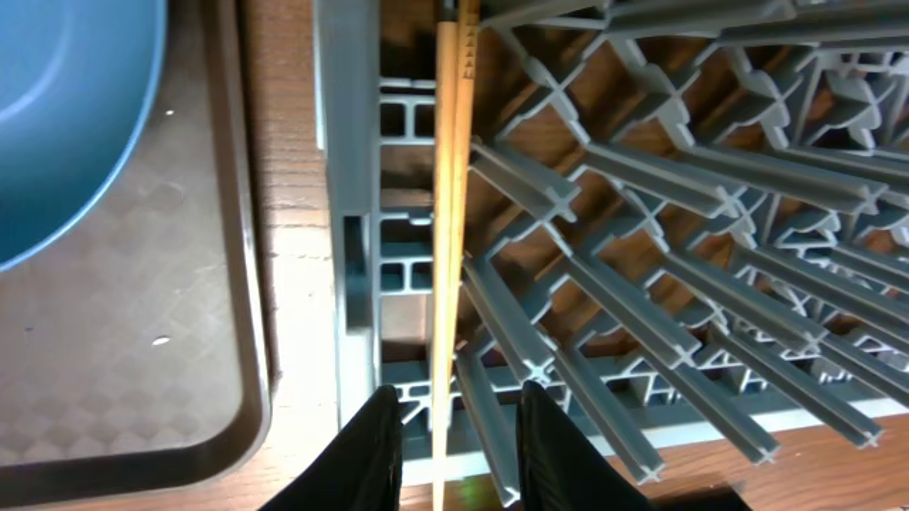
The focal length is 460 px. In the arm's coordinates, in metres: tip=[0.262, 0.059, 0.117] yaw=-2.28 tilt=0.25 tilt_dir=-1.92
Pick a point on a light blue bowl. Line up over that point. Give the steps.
Light blue bowl: at (80, 44)
Where the gripper would land: (390, 247)
Error right in the picture ≈ -0.105 m
Error up in the picture ≈ 0.080 m
Picture right, in the arm's axes = (cos(yaw), sin(yaw)) = (cos(-2.28), sin(-2.28)) = (-0.651, -0.759)
Picture up, in the arm's axes = (-sin(yaw), cos(yaw)) = (0.759, -0.651)
Move = error right × picture right + error up × picture up = -0.105 × (-0.651, -0.759) + 0.080 × (0.759, -0.651) = (0.129, 0.028) m
Target = tip + move = (0.262, 0.059) + (0.129, 0.028) = (0.391, 0.087) m
Length of the move = √(0.129² + 0.028²) = 0.132 m
Lined up before moving (within 0.02 m)? 0.132 ≥ 0.02, so no
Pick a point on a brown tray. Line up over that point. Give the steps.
Brown tray: at (137, 406)
Where the gripper would land: (390, 247)
Error right in the picture ≈ -0.122 m
Error up in the picture ≈ -0.077 m
Picture right, in the arm's axes = (cos(yaw), sin(yaw)) = (cos(-2.28), sin(-2.28)) = (-0.651, -0.759)
Picture up, in the arm's axes = (-sin(yaw), cos(yaw)) = (0.759, -0.651)
Move = error right × picture right + error up × picture up = -0.122 × (-0.651, -0.759) + (-0.077) × (0.759, -0.651) = (0.021, 0.143) m
Target = tip + move = (0.262, 0.059) + (0.021, 0.143) = (0.283, 0.202) m
Length of the move = √(0.021² + 0.143²) = 0.145 m
Lined up before moving (within 0.02 m)? 0.145 ≥ 0.02, so no
